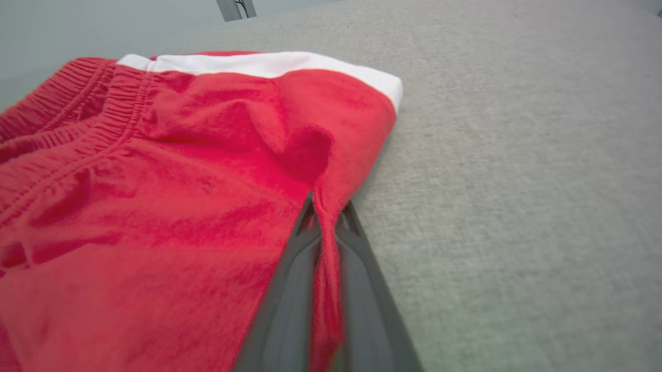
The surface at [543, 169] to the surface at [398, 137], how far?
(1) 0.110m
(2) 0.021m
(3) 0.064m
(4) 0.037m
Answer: 3
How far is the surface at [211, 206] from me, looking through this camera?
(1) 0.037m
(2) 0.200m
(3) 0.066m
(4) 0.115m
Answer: 4
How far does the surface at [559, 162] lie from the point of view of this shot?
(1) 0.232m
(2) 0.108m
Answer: 2
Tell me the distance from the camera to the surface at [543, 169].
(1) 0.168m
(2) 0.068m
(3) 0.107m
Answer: 3
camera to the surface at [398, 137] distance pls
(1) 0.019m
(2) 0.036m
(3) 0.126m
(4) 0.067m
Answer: 3
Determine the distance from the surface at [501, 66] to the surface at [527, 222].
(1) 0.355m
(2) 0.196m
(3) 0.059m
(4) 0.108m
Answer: 4
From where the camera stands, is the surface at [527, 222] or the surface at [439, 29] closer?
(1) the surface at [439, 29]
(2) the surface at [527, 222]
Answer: 2
